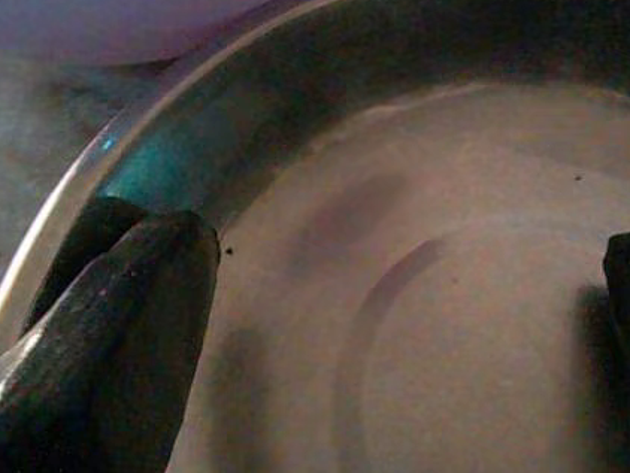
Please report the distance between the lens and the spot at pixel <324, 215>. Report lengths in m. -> approximately 0.12 meters
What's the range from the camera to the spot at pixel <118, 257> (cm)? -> approximately 8 centimeters
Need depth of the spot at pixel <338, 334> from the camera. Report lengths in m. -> approximately 0.11 meters
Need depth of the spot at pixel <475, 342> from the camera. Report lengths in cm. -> approximately 10 centimeters
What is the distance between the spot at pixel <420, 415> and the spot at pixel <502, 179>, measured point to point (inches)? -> approximately 2 inches
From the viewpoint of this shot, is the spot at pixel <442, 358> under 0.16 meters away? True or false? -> true
